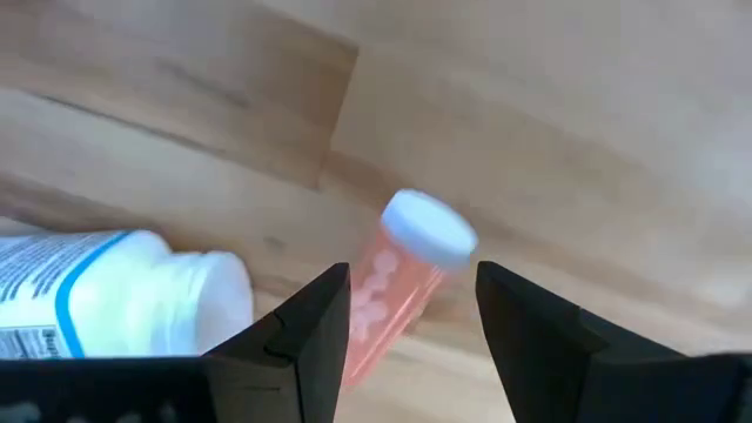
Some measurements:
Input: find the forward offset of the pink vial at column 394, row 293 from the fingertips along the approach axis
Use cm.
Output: 1.6 cm.
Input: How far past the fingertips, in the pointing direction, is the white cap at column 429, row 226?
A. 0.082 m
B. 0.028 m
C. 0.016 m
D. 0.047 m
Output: C.
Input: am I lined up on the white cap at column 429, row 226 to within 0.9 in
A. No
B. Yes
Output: B.
